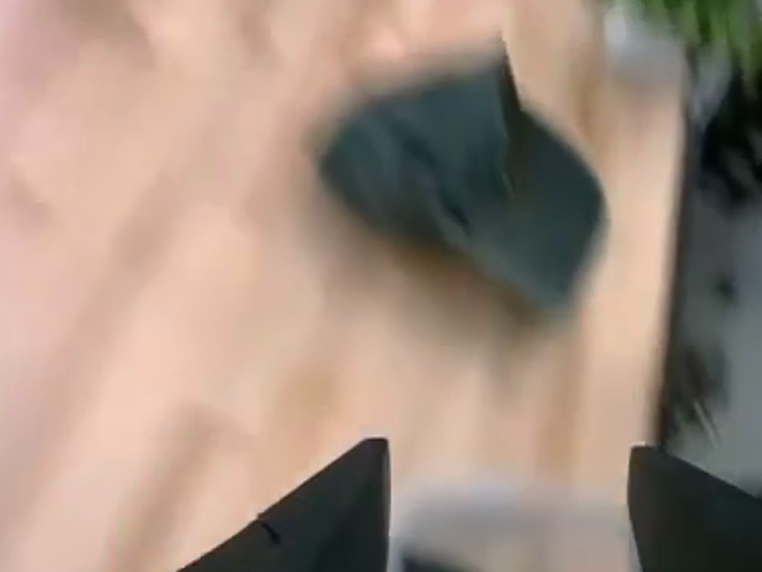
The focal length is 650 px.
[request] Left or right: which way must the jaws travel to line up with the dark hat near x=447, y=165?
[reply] left
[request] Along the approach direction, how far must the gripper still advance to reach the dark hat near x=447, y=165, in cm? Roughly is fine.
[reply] 38
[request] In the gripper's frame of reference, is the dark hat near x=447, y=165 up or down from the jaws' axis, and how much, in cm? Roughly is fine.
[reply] up by 3
